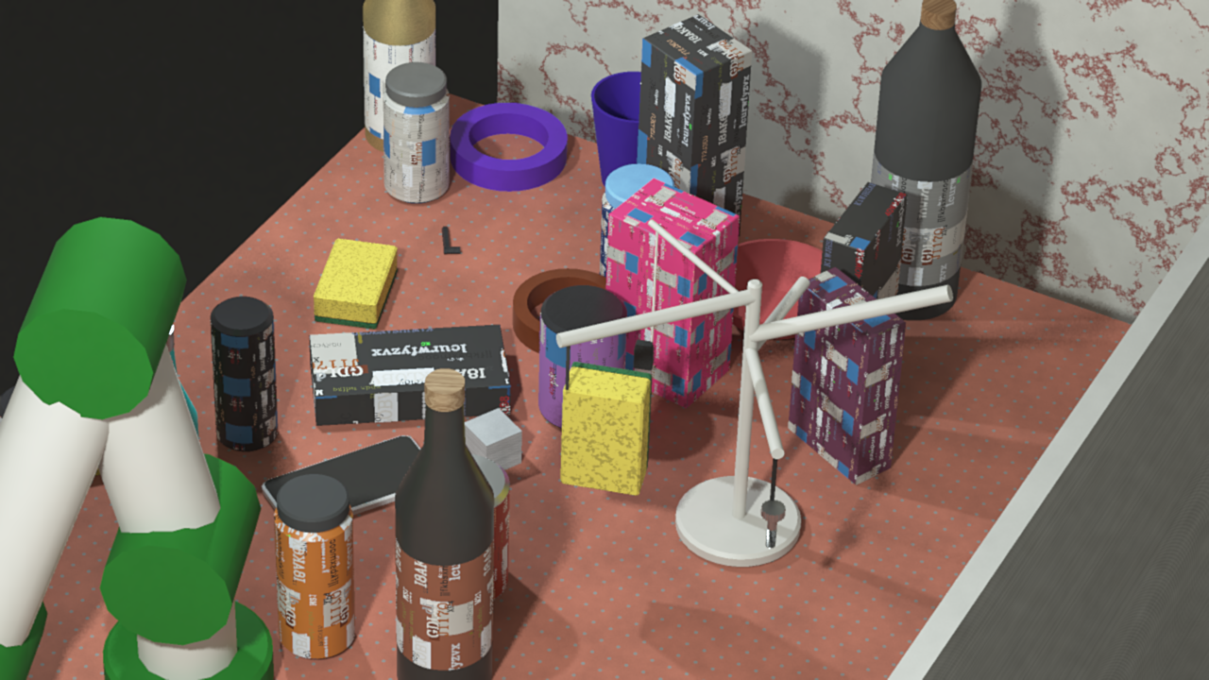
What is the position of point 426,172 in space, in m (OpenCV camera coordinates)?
(-0.165, -0.156, 3.255)

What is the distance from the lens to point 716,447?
9.915 feet

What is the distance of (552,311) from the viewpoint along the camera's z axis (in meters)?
2.985

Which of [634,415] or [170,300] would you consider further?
[634,415]

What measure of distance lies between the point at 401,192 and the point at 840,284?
0.515 m

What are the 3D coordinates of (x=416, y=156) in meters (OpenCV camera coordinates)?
(-0.174, -0.170, 3.242)

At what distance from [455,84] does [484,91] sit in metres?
0.042

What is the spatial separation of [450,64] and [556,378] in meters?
1.932

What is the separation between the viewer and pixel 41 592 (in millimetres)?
2625

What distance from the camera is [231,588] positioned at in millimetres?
2650

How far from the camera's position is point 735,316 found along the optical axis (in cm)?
310.0

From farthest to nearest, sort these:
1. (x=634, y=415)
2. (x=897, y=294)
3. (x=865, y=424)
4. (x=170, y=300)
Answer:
(x=897, y=294) > (x=865, y=424) > (x=634, y=415) > (x=170, y=300)

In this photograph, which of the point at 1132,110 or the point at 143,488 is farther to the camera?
the point at 1132,110

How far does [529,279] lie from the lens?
3.159 m

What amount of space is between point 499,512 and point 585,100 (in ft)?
2.926

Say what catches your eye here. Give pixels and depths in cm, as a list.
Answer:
- bottle (444,548): 266.1 cm

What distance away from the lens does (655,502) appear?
2.963 meters

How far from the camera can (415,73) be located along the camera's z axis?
3229 mm
